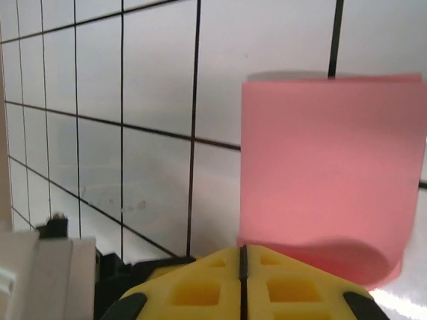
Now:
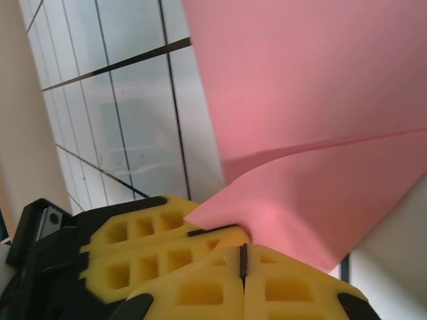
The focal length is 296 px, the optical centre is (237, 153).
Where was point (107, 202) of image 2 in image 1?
[79, 228]
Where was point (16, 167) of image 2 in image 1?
out of view
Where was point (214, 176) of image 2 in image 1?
[217, 233]
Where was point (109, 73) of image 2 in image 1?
[121, 128]
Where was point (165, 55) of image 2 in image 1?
[189, 142]
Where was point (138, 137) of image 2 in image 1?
[143, 186]
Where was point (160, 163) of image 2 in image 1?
[163, 212]
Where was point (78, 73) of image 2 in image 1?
[77, 113]
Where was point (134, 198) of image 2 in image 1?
[121, 232]
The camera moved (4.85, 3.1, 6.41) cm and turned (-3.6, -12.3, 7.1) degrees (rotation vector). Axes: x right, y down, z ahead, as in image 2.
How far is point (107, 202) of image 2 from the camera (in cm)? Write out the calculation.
Match in image 1: (79, 228)
Lens distortion: small
With the camera's turn undone = (79, 228) rotated by (3.6, 12.3, -7.1) degrees = (163, 217)
Parallax in x = 163 - 107 = 56 px
Pixels from centre = 163 - 237 = -74 px
Depth = (focal length · move right - pixels from centre · move ahead) / parallax = (296 · 4.85 - (-74) · 6.41) / 56 = (1435.6 - (-474.34)) / 56 = 1909.94 / 56 = 34.1 cm
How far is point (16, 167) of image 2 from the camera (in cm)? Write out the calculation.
Match in image 1: out of view, so can't triangulate
Estimated depth ≈ 55.8 cm
